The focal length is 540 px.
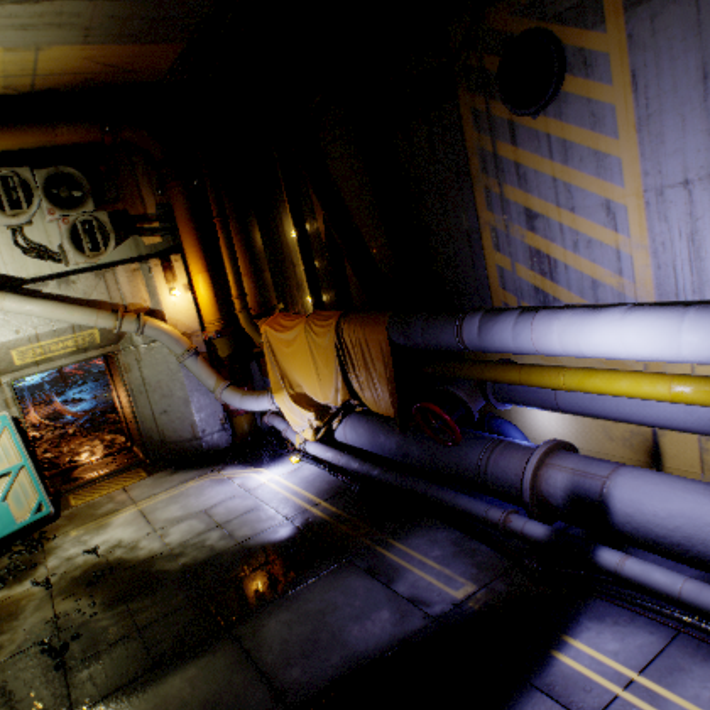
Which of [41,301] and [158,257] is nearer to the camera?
[41,301]

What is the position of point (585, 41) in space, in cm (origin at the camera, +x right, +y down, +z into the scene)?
(221, -304, 543)

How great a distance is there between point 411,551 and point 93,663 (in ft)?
11.4

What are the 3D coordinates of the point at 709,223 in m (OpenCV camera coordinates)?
(3.13, -1.16, 5.05)

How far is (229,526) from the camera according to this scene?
24.9 ft

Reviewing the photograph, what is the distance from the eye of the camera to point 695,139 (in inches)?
195

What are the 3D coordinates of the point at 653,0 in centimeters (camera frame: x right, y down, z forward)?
(256, -306, 489)

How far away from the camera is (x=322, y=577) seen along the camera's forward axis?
235 inches

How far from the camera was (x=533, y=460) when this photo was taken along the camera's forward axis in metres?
5.92

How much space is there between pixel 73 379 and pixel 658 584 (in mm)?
26399

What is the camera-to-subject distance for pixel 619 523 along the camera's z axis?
5.16 m

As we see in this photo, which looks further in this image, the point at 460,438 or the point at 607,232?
the point at 460,438

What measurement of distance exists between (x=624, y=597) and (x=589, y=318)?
240 centimetres

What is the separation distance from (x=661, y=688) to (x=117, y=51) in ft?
33.4

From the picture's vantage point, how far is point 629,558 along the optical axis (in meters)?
4.83

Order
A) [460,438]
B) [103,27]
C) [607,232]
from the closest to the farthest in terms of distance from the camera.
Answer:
[607,232]
[460,438]
[103,27]

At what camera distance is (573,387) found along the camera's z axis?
538 centimetres

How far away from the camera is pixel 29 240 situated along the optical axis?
9.31 meters

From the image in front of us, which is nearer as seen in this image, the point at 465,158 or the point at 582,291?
the point at 582,291

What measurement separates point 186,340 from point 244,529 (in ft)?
14.2

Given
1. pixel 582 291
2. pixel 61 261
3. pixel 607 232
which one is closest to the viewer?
pixel 607 232

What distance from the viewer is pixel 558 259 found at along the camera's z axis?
636 centimetres

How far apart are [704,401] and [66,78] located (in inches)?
394
